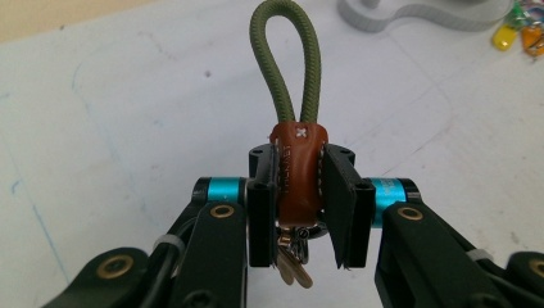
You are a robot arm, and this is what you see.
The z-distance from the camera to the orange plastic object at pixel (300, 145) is 0.11 m.
